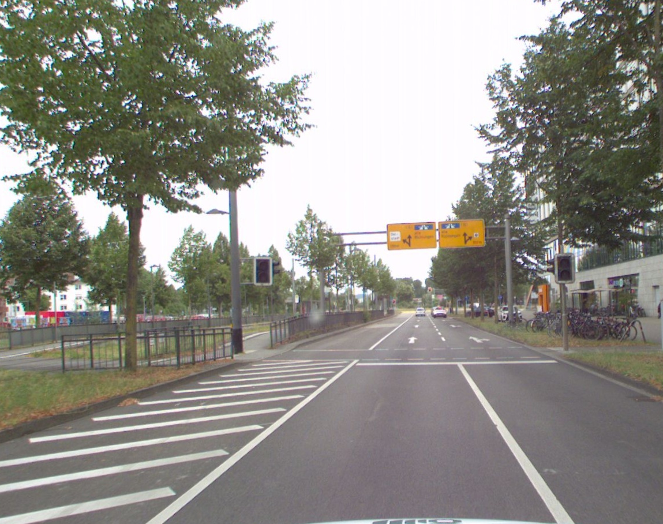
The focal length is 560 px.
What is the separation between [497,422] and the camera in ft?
23.0

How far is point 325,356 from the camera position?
18.2 meters

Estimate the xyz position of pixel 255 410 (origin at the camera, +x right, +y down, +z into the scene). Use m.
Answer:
(-1.11, 2.25, 8.64)

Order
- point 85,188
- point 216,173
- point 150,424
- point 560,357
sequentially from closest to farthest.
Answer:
point 150,424
point 216,173
point 85,188
point 560,357

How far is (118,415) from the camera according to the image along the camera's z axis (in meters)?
8.60

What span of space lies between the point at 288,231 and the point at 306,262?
2.04 m

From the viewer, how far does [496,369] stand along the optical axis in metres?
13.2

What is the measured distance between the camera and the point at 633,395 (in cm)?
878

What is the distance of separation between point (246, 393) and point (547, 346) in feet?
41.3

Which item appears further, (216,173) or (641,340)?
(641,340)

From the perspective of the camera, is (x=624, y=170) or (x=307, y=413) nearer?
(x=307, y=413)

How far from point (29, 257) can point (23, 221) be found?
8.74 feet

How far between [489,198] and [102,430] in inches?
1437

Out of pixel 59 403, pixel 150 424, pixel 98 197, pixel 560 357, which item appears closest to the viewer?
pixel 150 424

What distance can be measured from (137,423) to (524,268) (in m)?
38.4

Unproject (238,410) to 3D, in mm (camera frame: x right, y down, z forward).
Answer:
(-1380, 2280, 8771)

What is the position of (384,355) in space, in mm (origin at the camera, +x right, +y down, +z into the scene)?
(1787, 3016, 18017)

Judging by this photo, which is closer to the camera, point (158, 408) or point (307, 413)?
point (307, 413)

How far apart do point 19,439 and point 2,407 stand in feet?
3.25

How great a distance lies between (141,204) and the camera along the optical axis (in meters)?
12.1

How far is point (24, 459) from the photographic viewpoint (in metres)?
6.17

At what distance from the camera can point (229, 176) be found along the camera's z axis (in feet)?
37.6

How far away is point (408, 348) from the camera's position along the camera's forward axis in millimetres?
20204
